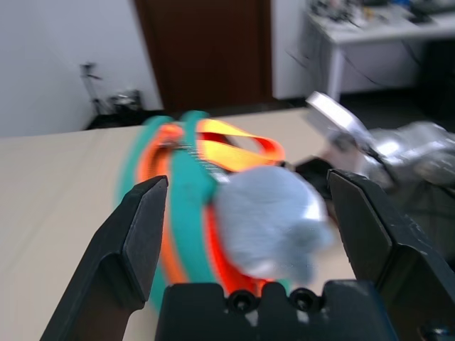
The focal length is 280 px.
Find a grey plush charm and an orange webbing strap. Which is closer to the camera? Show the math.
Grey plush charm: pixel (271, 212), depth ~ 17.0 cm
Orange webbing strap: pixel (234, 159), depth ~ 23.0 cm
Depths: 17.0 < 23.0
Closer to the camera: grey plush charm
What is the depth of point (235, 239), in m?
0.176
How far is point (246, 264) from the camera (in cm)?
17.1
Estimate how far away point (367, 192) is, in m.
0.095
